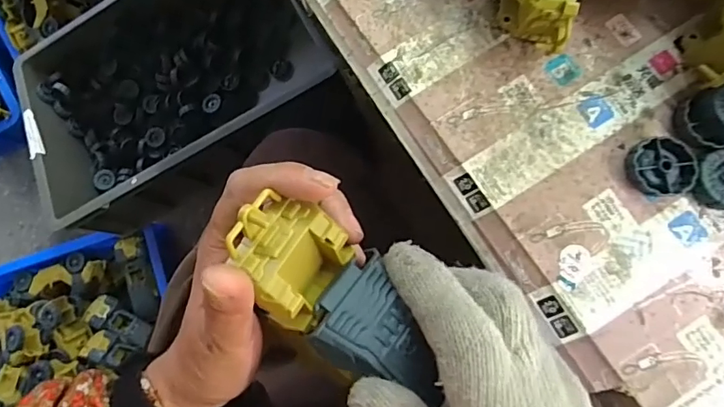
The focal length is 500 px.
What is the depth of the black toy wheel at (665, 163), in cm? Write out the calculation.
Edges: (623, 166), (699, 166)
True size ≈ 5.0 cm
Size in the image = 699 - 623 = 76 px
Depth = focal length · true size / size in the image = 500 · 5.0 / 76 = 32.9 cm
